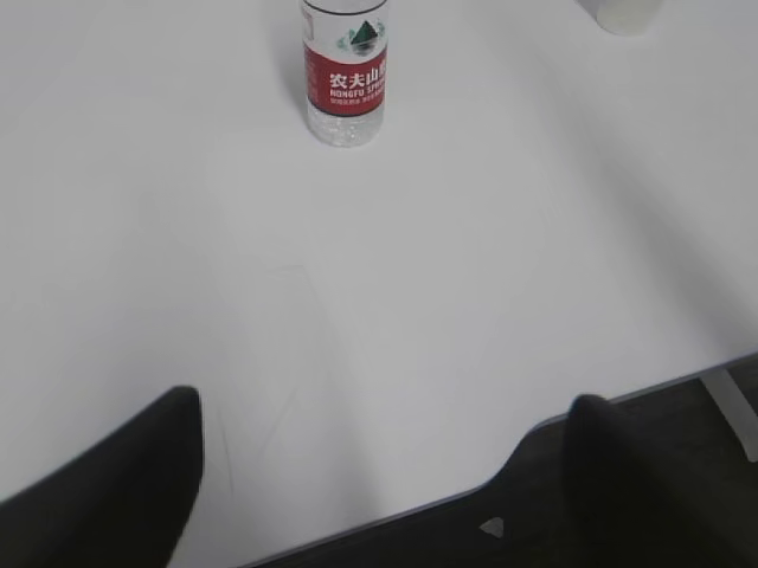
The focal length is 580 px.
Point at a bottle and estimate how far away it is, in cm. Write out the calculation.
Pixel: (345, 77)
Opposite edges: (304, 73), (385, 73)
Span in the image = 385 - 304 = 81 px
Actual span ≈ 6.1 cm
Distance = focal length × actual span / span in the image = 580 × 6.1 / 81 = 43.7 cm
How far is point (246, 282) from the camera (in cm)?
40.0
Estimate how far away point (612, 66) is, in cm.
54.8
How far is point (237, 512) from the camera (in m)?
0.316
